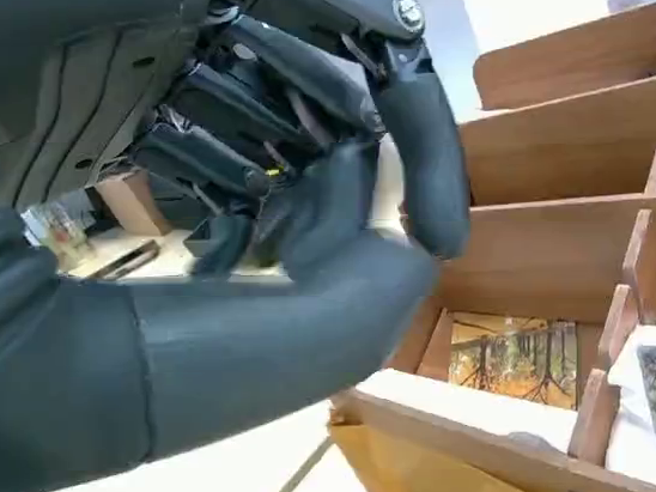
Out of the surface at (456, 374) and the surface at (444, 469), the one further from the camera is the surface at (456, 374).
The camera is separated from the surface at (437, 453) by 16.3 cm.
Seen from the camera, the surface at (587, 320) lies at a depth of 18.5 cm.
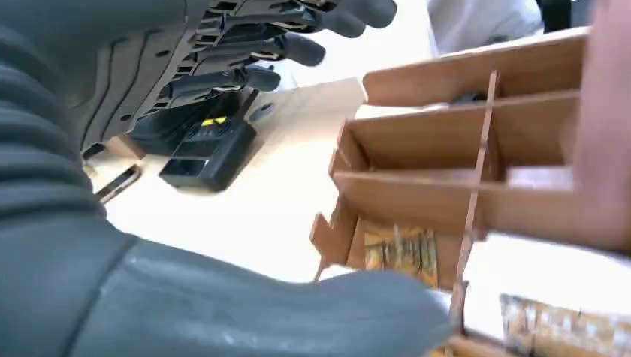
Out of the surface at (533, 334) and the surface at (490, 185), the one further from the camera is the surface at (490, 185).
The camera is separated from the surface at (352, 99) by 56.1 cm.
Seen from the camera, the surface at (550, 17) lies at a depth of 73.6 cm.
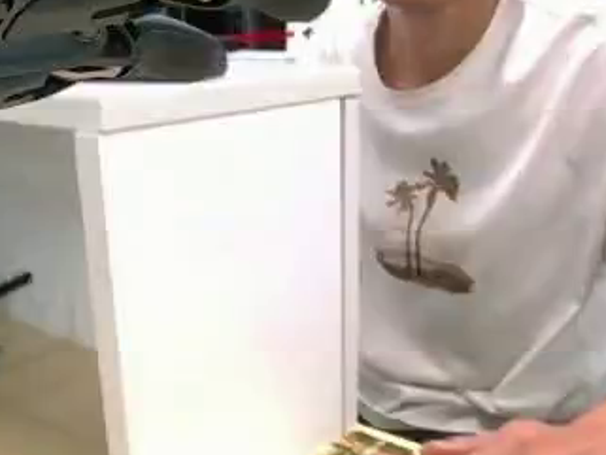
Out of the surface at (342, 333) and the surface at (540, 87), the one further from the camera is the surface at (540, 87).
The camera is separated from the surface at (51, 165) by 70.6 cm.
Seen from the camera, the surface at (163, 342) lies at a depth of 41.3 cm.
